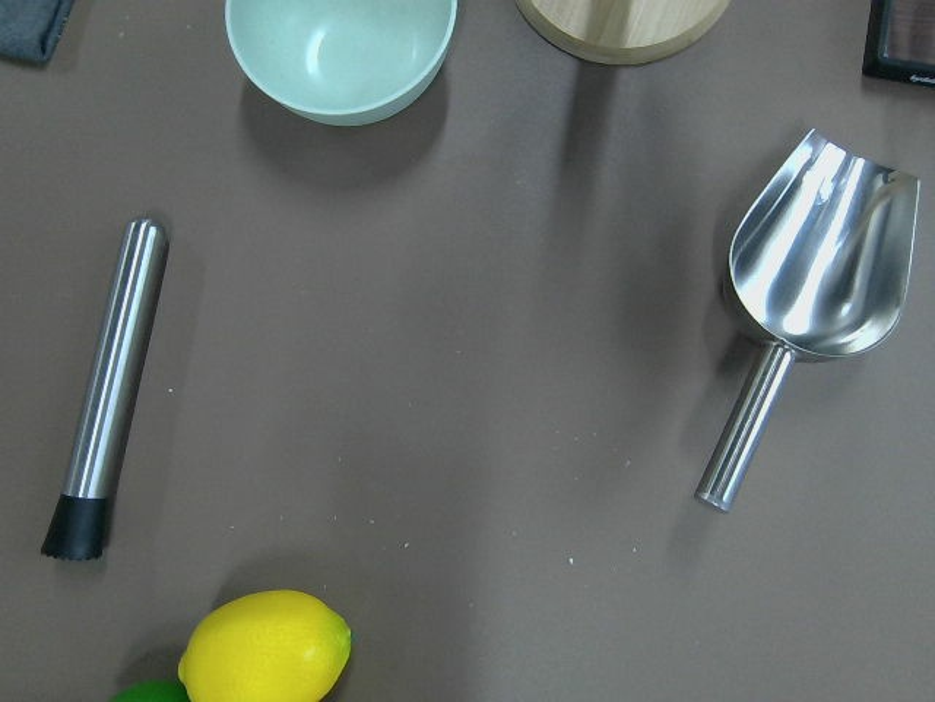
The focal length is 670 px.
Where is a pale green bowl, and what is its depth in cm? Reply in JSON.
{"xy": [345, 62], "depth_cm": 43.7}
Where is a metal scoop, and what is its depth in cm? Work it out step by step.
Position in the image: (823, 242)
Endpoints: (739, 317), (884, 337)
Span in the image = √((884 − 739)² + (337 − 317)²) = 146 px
Physical span ≈ 7.7 cm
Distance from the camera = focal length × physical span ÷ span in the image = 670 × 7.7 ÷ 146 = 35.3 cm
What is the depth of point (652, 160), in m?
0.424
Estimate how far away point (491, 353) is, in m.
0.413
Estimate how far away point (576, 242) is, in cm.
42.0
